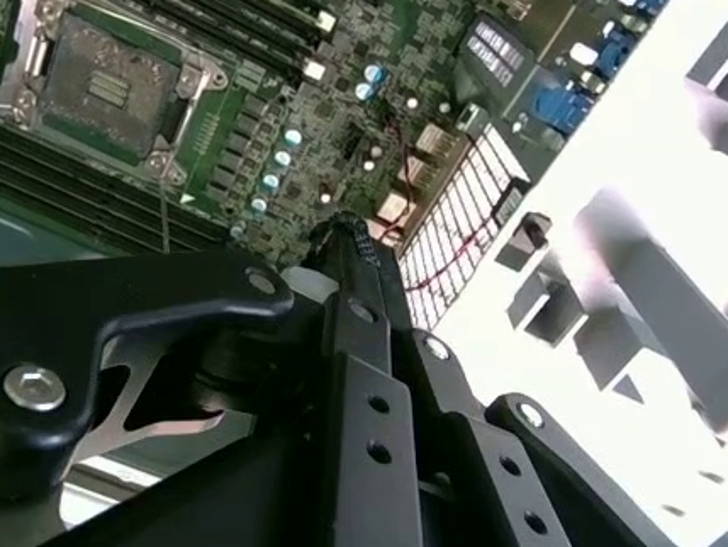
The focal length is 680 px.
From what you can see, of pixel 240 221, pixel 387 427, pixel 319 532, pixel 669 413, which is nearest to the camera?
pixel 319 532

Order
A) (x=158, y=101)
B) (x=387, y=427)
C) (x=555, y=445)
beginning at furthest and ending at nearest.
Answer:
(x=158, y=101), (x=555, y=445), (x=387, y=427)

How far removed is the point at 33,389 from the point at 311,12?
10.34 inches

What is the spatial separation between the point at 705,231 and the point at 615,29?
0.219 m

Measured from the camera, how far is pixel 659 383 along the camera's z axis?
1.469 feet

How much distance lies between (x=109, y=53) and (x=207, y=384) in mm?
261

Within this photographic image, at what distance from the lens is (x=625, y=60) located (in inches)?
7.30

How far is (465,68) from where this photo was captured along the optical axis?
1.031 feet

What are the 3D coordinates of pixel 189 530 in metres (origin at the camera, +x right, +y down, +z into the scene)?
(-0.018, 0.027, 0.069)

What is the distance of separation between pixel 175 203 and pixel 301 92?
9.0cm

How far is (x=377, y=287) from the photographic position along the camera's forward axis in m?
0.143

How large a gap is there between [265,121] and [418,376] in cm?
24.6

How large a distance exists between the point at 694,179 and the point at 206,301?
0.349 meters

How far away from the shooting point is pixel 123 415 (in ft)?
0.318

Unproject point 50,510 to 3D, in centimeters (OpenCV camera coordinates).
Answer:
(-3.5, 2.7, 7.2)

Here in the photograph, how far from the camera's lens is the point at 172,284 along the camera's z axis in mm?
102

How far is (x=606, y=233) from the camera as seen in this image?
1.295 ft

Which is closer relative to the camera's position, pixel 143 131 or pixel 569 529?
pixel 569 529

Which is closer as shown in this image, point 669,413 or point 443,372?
point 443,372

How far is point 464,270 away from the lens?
0.229m

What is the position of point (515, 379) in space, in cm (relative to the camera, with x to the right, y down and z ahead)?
(9.8, 7.0, 44.8)

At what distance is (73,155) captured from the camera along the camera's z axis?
1.120 feet

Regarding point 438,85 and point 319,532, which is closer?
point 319,532
